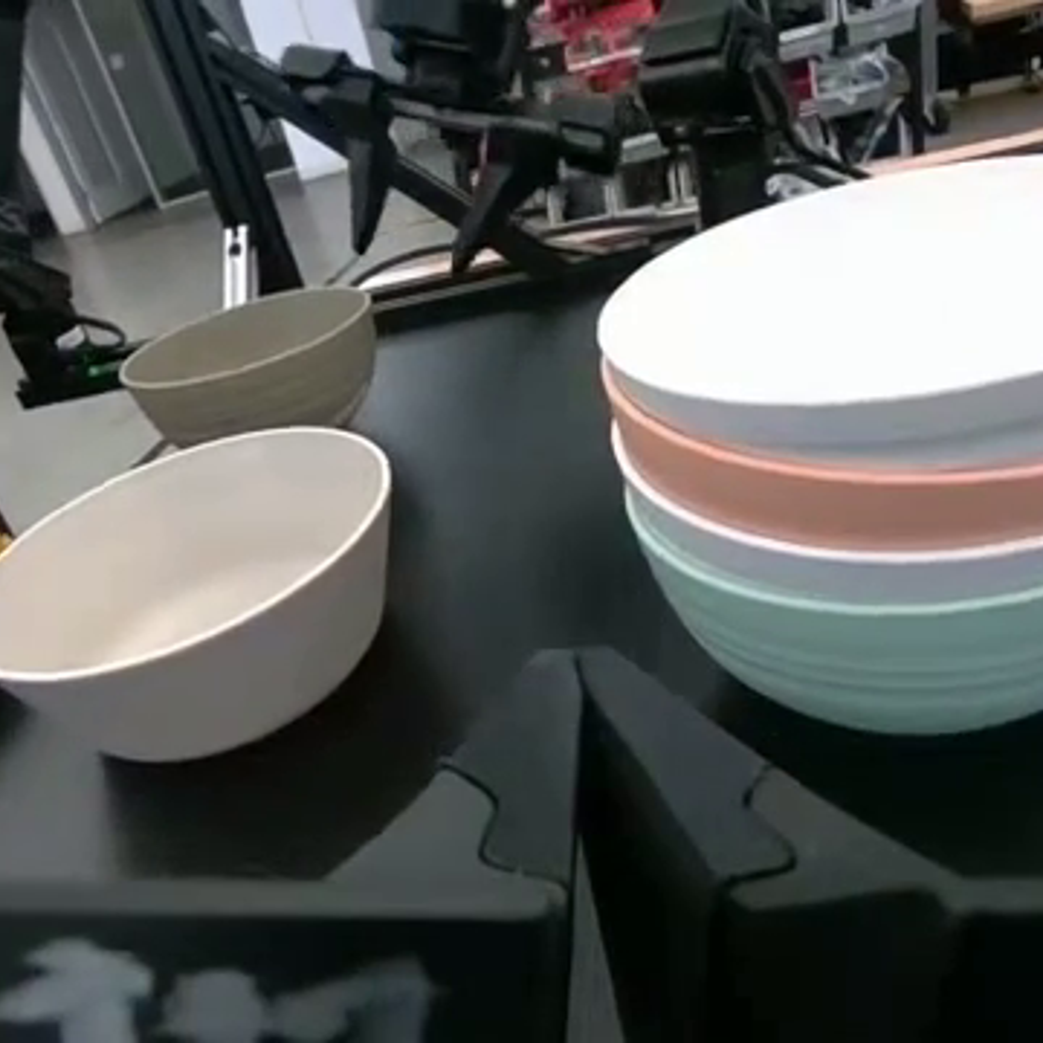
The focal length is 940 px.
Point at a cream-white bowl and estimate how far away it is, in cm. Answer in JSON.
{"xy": [169, 618], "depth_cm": 41.5}
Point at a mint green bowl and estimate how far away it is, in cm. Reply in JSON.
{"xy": [948, 667], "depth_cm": 20.5}
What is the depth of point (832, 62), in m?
1.721
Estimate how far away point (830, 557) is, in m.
0.196
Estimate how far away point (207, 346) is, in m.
0.575
